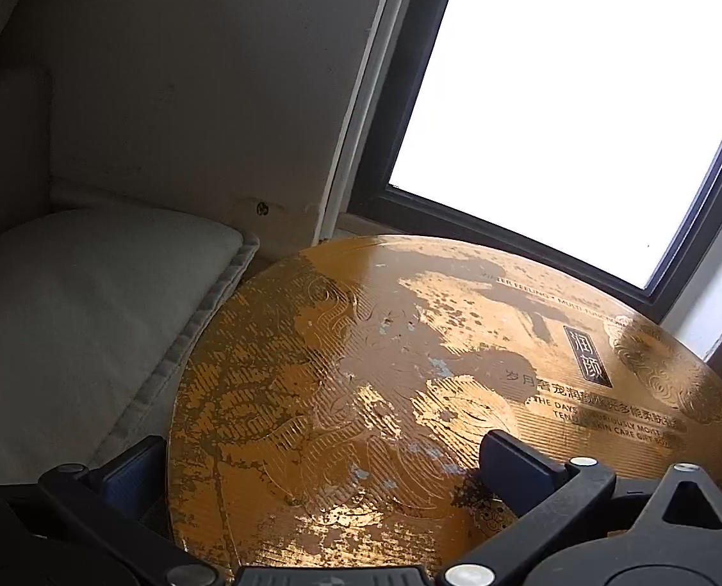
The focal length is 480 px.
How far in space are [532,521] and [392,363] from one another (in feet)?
0.38

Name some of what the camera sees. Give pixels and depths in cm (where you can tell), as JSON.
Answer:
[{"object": "round gold lid", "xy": [430, 386]}, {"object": "pale fabric cushion", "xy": [27, 322], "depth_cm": 26.1}, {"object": "wall", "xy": [200, 34], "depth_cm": 40.3}]

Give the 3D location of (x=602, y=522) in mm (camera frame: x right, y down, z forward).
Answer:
(53, 48, 85)

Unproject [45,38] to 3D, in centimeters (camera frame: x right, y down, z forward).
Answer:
(-35.4, -30.2, 40.3)

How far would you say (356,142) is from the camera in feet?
1.58

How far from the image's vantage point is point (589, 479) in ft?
0.29

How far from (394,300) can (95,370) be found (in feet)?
0.61

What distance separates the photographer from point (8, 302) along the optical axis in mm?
272

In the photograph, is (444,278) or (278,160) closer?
(444,278)

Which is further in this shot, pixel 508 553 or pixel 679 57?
pixel 679 57

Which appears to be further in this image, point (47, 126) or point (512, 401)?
point (47, 126)

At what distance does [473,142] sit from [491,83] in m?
0.08

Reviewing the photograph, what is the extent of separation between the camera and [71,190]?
486 mm

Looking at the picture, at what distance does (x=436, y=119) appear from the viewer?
552 mm

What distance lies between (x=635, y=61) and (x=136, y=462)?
24.48 inches

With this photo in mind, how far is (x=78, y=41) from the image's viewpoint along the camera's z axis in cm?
40.7

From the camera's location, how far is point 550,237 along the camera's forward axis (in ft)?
1.99

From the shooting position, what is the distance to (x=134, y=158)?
47.1 centimetres
